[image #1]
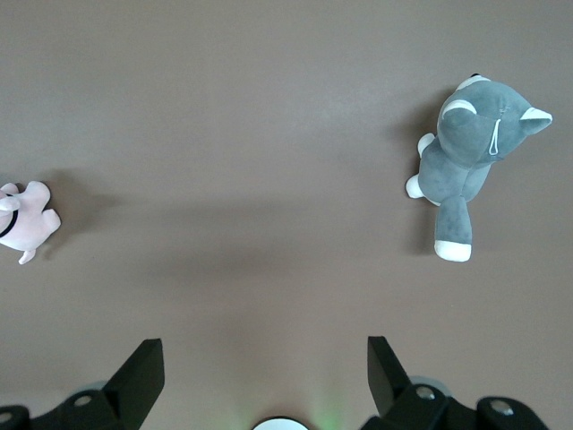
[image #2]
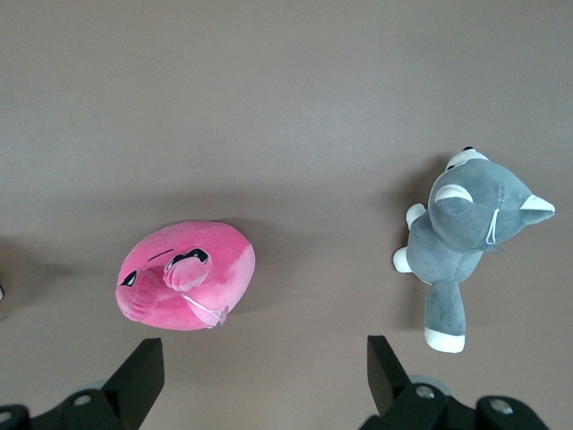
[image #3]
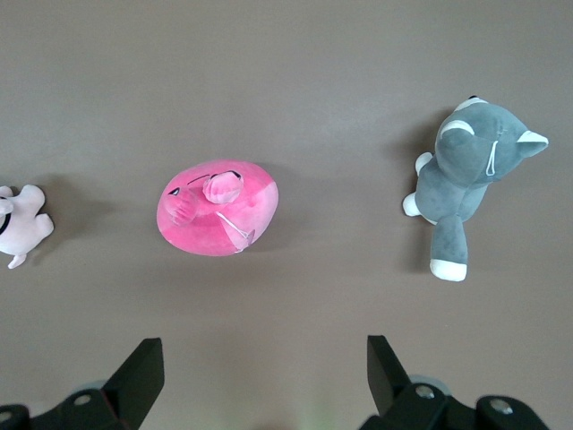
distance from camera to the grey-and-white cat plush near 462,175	48 cm
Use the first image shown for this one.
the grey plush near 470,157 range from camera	48 cm
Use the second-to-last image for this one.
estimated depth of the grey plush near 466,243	43 cm
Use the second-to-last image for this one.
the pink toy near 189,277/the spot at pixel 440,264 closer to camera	the pink toy near 189,277
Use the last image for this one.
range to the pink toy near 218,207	47 cm
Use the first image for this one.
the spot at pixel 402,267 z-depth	64 cm
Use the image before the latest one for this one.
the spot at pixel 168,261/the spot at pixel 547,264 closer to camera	the spot at pixel 168,261
